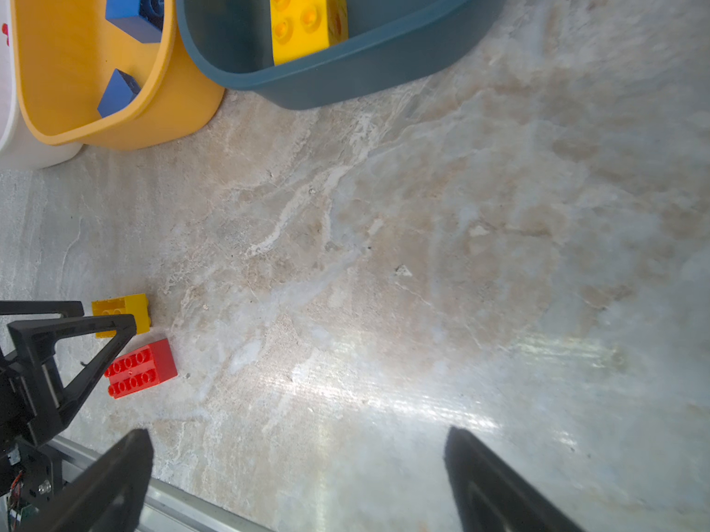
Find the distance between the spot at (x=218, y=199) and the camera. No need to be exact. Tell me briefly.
It's roughly 223 mm from the lens.
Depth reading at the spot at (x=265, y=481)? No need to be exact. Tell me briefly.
It's roughly 222 mm from the lens.
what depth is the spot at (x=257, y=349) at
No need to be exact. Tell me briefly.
I'd say 219 mm.
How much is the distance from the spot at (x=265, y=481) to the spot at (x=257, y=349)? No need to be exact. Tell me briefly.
That's roughly 92 mm.
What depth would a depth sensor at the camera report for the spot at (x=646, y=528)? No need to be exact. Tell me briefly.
Roughly 166 mm from the viewpoint.
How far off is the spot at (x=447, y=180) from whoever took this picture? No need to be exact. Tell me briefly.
Maybe 181 mm.
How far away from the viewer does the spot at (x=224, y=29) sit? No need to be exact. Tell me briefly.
The spot at (x=224, y=29) sits about 171 mm away.
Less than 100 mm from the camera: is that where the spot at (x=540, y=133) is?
no
